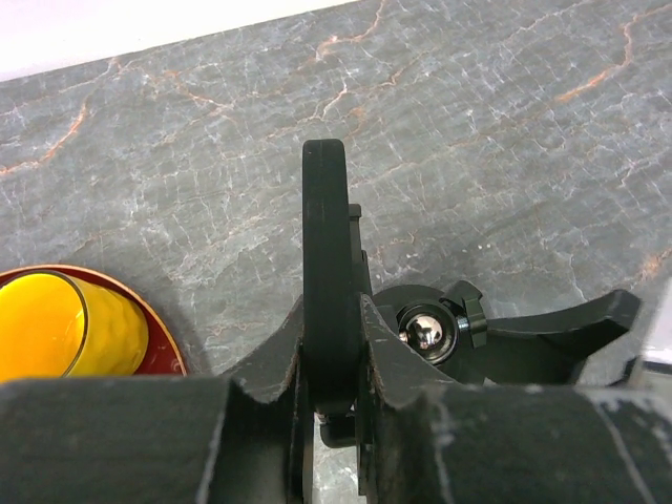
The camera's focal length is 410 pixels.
Input: Tell me how far into the scene point (429, 41) sits, measured from the camera. Use cm. No need to be exact.
Output: 41 cm
Input: How far is point (259, 78) from where the picture was taken? Use cm. No need to be exact.
Output: 42 cm
Input: Depth of point (351, 168) from the viewer? Use cm. No need to be exact.
Output: 38 cm
Input: From where this photo was taken, how far away is point (34, 34)? Use cm. No need to be exact.
Output: 45 cm
Input: Of point (643, 327) and point (516, 109), which sits deeper in the scene?
Output: point (516, 109)
Input: Using depth, how far is point (649, 198) from point (34, 34)? Use cm. No need to be exact.
Output: 64 cm
